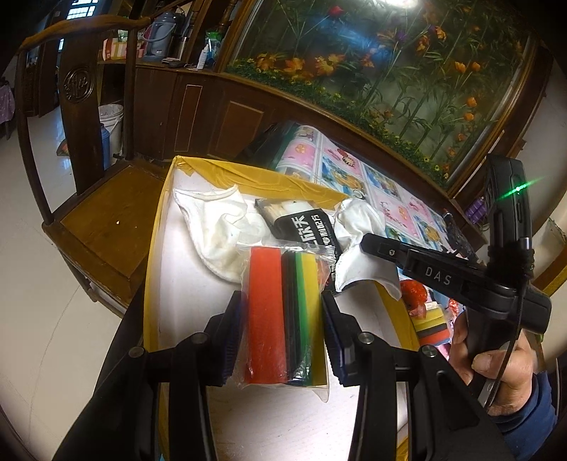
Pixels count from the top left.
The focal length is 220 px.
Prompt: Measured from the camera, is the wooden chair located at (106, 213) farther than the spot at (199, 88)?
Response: no

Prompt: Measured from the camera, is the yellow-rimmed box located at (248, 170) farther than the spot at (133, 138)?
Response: no

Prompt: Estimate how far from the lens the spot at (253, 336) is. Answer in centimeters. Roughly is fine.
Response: 10 cm

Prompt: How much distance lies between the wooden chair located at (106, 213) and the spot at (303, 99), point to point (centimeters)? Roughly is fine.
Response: 117 cm

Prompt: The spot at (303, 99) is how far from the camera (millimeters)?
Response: 1102 mm

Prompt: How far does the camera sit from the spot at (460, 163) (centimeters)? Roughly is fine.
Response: 116 cm

